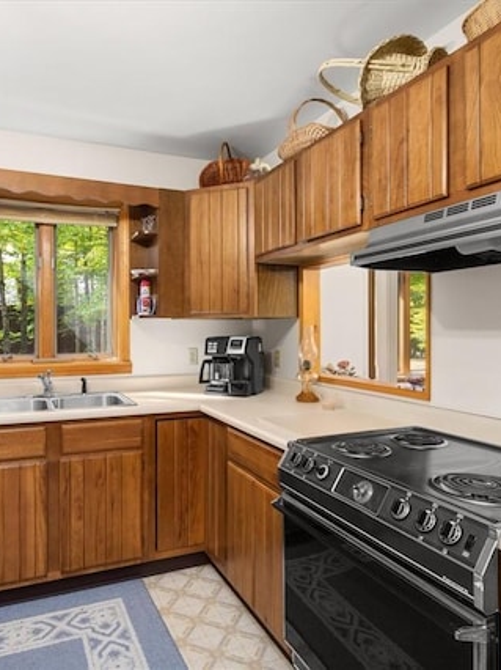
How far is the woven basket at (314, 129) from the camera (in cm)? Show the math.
Opposite edges: (277, 155), (345, 112)
True size ≈ 38.4 cm
Size in pixels = sqrt((345 - 277)^2 + (155 - 112)^2) = 80 px
Focal length ≈ 470 px
Depth = focal length * true size / size in pixels = 470 * 38.4 / 80 = 225.6 cm
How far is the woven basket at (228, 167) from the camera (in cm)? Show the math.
Opposite edges: (230, 145), (199, 187)
True size ≈ 32.0 cm
Size in pixels = sqrt((230 - 199)^2 + (187 - 145)^2) = 52 px
Depth = focal length * true size / size in pixels = 470 * 32.0 / 52 = 289.2 cm
